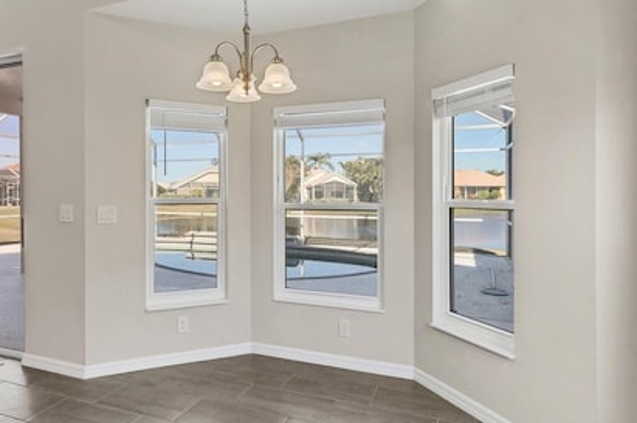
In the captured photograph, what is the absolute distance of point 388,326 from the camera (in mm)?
3395

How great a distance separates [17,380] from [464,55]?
12.2 ft

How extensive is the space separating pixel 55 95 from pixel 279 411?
2713mm

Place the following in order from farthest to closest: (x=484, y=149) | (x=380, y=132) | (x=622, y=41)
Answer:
(x=380, y=132) → (x=484, y=149) → (x=622, y=41)

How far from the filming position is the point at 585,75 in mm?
2110

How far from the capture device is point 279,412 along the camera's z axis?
9.12 ft

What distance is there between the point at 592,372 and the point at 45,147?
3.66 metres

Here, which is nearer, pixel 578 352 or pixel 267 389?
pixel 578 352

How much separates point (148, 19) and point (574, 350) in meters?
3.40

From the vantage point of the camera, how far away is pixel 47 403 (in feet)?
9.18

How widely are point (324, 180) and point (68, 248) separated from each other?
1.98 m

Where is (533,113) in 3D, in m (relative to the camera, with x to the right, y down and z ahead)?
(1.09, -0.50, 2.36)

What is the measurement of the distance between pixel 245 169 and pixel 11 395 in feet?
7.32

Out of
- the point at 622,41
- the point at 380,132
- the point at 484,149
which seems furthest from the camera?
the point at 380,132

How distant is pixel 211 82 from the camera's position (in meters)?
2.16

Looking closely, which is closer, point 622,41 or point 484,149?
point 622,41

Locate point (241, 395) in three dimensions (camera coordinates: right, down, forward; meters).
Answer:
(-0.52, 1.21, 2.99)

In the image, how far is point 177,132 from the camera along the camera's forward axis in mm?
3490

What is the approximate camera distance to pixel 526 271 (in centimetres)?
247

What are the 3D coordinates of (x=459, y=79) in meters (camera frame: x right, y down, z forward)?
(0.86, -0.82, 2.81)

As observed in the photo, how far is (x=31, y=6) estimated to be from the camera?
3232 mm

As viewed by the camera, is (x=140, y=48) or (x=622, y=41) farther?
(x=140, y=48)

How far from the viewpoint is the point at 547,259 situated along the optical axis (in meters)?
2.34
